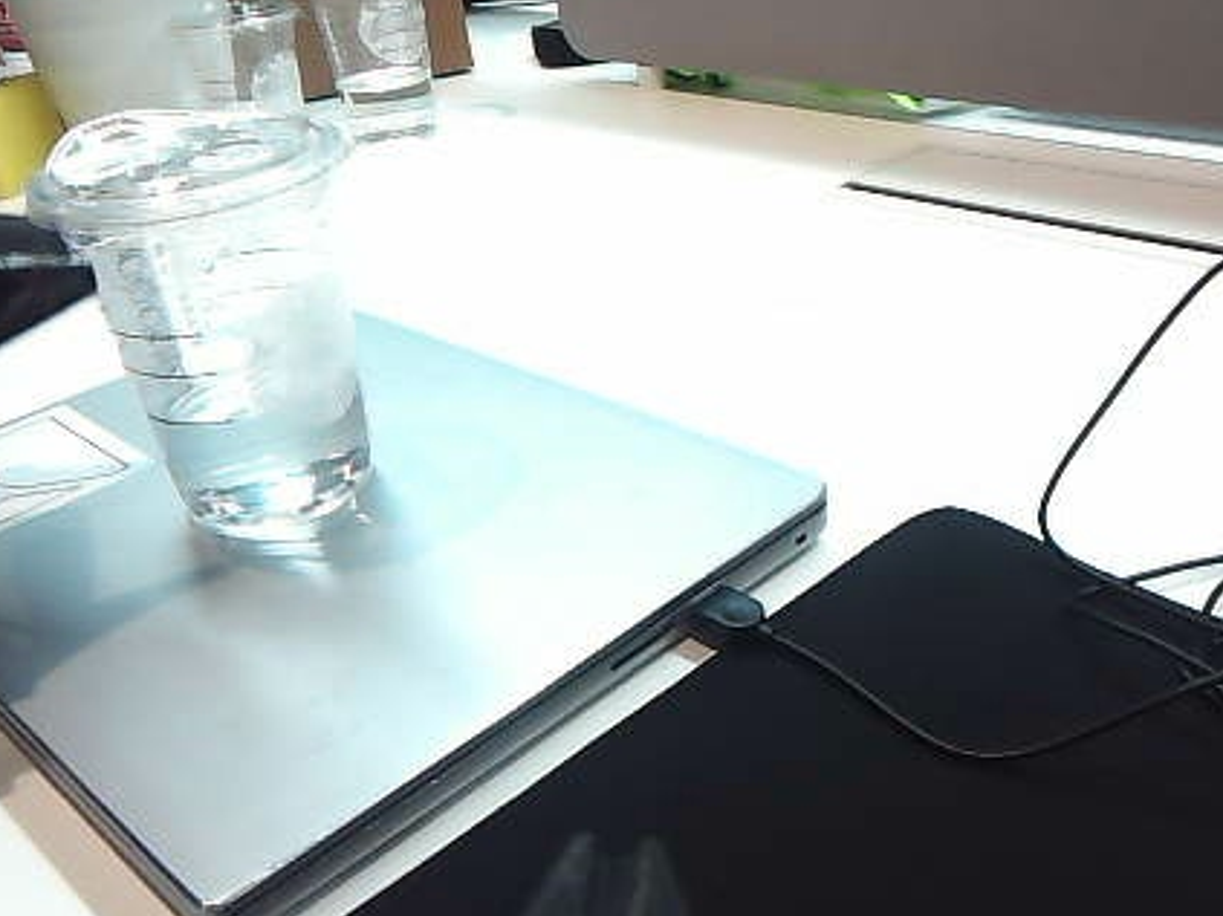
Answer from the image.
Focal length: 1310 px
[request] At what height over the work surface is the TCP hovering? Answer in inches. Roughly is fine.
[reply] 7 inches.
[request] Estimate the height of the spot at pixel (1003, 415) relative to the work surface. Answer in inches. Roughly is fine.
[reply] 0 inches.
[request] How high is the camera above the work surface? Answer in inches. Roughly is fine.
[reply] 10 inches.
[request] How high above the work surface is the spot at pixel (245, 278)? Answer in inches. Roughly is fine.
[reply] 5 inches.
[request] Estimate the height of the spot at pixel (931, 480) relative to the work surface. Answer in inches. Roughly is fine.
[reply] 0 inches.
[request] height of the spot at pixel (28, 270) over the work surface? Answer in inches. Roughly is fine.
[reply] 5 inches.
